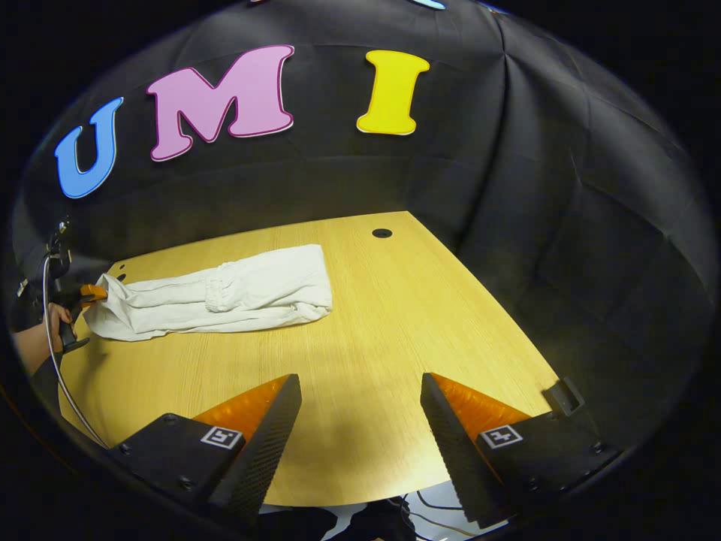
- depth of the spot at (389, 297)
Report lengths in inches. Number only.
= 18.0
- Report the depth value at the spot at (198, 399). Report lengths in inches. Number only.
= 10.4
- Tell me the distance between the white trousers at (212, 297) and the wooden table at (361, 361). Report lengths in inches. Number only.
= 12.7
